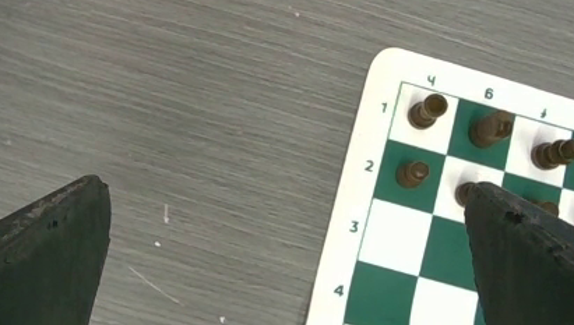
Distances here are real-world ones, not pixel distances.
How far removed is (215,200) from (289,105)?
0.233 feet

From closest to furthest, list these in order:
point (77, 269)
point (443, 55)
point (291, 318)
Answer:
point (77, 269)
point (291, 318)
point (443, 55)

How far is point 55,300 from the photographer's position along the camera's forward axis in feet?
0.385

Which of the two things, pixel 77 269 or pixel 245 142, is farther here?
pixel 245 142

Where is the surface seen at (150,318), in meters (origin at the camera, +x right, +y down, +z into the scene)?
(-0.075, 0.086, 0.341)

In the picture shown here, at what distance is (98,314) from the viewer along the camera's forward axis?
13.36 inches

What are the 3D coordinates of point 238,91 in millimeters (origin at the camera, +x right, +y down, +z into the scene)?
(-29, -43, 361)

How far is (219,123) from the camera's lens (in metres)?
0.358

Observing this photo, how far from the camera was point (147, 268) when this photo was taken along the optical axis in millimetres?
344

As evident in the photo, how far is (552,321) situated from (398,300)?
256mm

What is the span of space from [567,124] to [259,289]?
213 mm

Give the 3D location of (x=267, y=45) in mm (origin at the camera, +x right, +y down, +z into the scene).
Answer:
(-12, -72, 366)

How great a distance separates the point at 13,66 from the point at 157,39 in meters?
0.086

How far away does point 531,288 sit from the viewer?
0.107m

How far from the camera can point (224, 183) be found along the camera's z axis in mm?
353

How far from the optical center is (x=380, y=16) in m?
0.373

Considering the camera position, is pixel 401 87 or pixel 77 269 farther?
pixel 401 87

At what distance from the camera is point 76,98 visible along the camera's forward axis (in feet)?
1.162

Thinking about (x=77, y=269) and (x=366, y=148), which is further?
(x=366, y=148)

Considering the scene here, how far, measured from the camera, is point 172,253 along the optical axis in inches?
13.63

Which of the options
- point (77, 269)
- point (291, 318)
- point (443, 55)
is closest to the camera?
point (77, 269)

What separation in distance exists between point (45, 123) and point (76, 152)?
25 millimetres

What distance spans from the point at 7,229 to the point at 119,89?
0.853 ft
